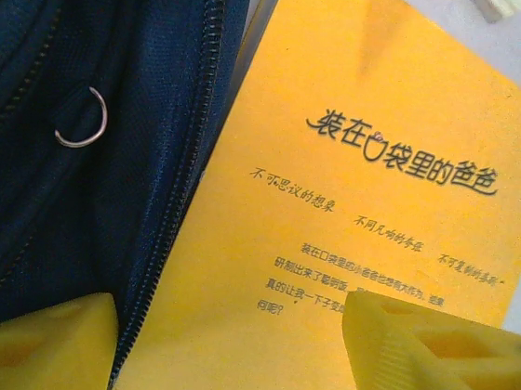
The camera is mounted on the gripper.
Q1. Suppose the picture is rotated 360 degrees. Which side of the gripper would the yellow book at column 363, row 171 then be on, left or right?
[A] left
[B] right
A1. [B]

Q2. Hand placement for shoving the yellow book at column 363, row 171 toward the gripper: left or right side of it, from the camera's view?
[A] left
[B] right
A2. [B]

